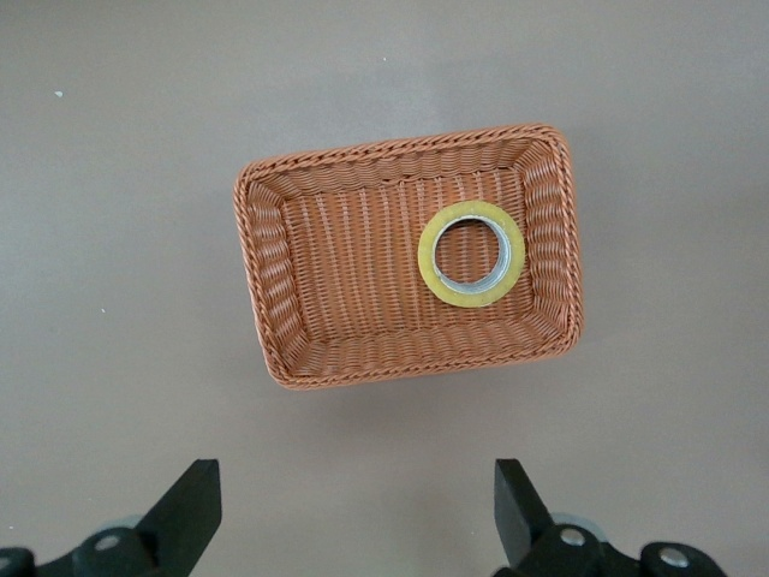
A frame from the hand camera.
Comparing the brown wicker basket seen at (332, 221) with the yellowish tape roll, is it an error to call the brown wicker basket seen at (332, 221) the larger one? Answer: no
If someone assumed the yellowish tape roll was exactly as large as the brown wicker basket seen at (332, 221), would they overestimate or underestimate the size of the yellowish tape roll? Answer: overestimate
